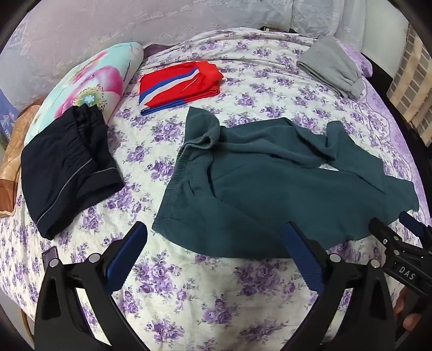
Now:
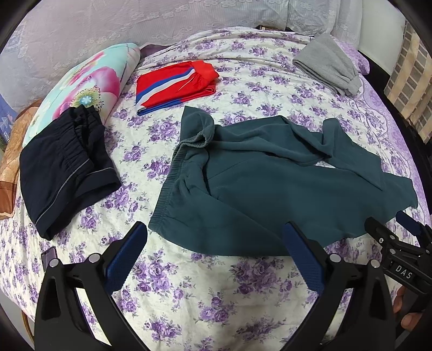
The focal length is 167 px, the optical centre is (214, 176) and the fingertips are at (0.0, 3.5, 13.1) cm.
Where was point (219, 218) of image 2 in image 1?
[223, 219]
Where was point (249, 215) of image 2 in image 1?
[253, 217]
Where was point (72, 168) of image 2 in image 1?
[74, 167]
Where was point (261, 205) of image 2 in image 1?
[265, 207]
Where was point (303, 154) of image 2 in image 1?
[307, 157]
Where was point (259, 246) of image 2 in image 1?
[261, 246]
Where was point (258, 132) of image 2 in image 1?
[262, 134]
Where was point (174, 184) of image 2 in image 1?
[178, 185]
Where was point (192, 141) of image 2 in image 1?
[198, 142]
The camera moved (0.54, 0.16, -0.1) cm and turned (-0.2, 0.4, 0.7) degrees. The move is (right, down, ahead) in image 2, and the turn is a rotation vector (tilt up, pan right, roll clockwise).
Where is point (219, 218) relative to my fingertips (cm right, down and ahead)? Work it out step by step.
Same point in image 1: (223, 219)
Lens distortion: small
With the camera's turn undone = (223, 219) rotated by (0.2, -0.4, -0.7) degrees = (222, 218)
Shift in x = 222 - 219 = 3 px, too small to triangulate
Depth ≈ 22.6 cm
Right of the camera = (x - centre x) · depth / focal length = (219 - 214) · 22.6 / 167 = 0.7 cm
Down from the camera = (y - centre y) · depth / focal length = (218 - 176) · 22.6 / 167 = 5.7 cm
Offset = (right, down, depth) - fingertips = (0.7, 5.7, 22.6) - (0.0, 3.5, 13.1) = (0.7, 2.2, 9.5) cm
Between the fingers? no
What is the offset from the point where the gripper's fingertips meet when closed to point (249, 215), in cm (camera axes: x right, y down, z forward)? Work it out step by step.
Same point in image 1: (253, 217)
Lens distortion: small
With the camera's turn undone = (253, 217) rotated by (0.2, -0.4, -0.7) degrees = (252, 216)
Shift in x = 252 - 249 = 3 px, too small to triangulate
Depth ≈ 23.5 cm
Right of the camera ≈ 5.1 cm
Down from the camera ≈ 5.6 cm
Offset = (right, down, depth) - fingertips = (5.1, 5.6, 23.5) - (0.0, 3.5, 13.1) = (5.1, 2.1, 10.4) cm
Between the fingers? no
